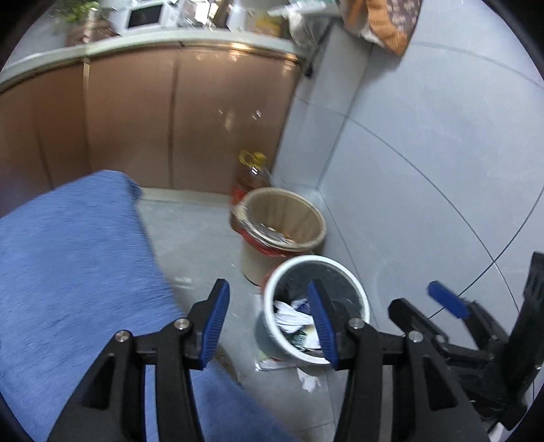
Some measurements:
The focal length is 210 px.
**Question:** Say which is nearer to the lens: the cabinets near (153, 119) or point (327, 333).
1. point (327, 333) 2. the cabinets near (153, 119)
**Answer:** 1. point (327, 333)

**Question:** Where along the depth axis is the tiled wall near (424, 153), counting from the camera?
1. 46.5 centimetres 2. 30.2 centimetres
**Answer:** 2. 30.2 centimetres

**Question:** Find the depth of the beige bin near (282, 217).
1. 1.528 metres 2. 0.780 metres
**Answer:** 2. 0.780 metres

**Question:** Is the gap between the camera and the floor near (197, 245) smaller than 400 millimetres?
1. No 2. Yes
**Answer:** 1. No

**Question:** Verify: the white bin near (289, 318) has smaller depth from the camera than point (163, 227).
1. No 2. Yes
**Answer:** 2. Yes

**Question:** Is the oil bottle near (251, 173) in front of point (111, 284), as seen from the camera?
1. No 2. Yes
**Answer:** 1. No

